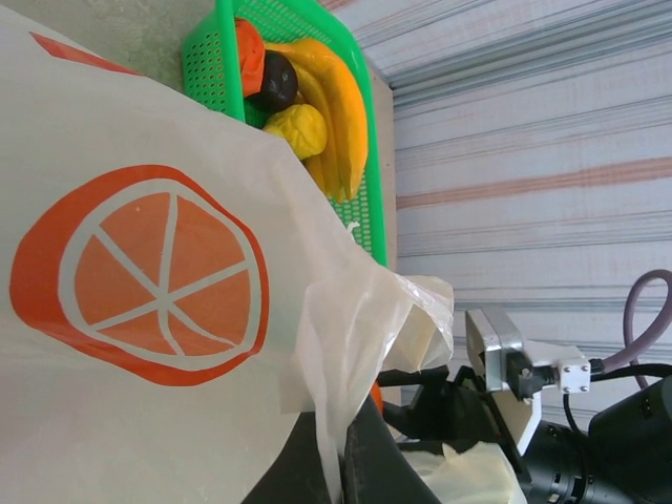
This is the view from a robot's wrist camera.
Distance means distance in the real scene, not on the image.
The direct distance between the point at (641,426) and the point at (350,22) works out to 711 mm.
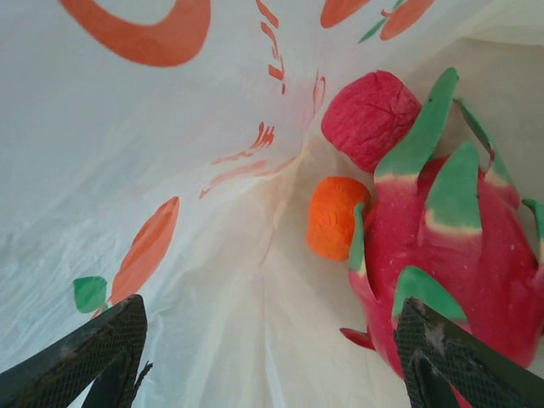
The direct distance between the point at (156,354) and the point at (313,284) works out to 197 mm.
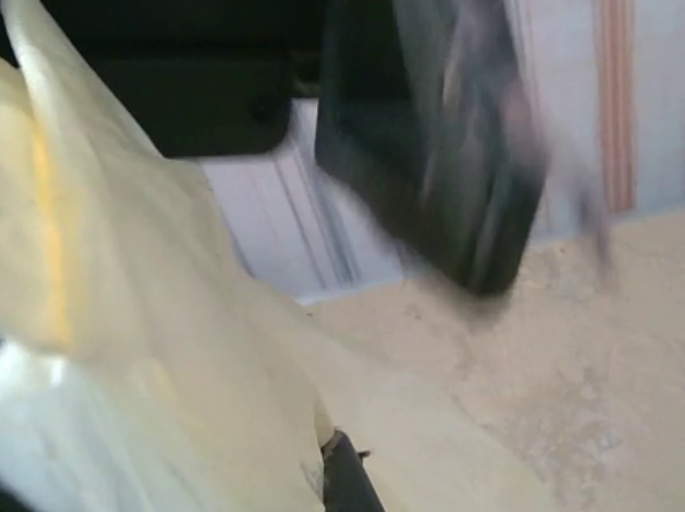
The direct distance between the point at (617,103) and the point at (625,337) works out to 238 mm.
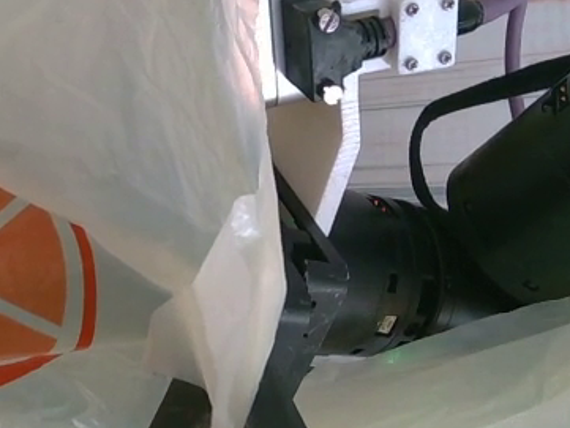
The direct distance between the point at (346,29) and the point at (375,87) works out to 658 mm.
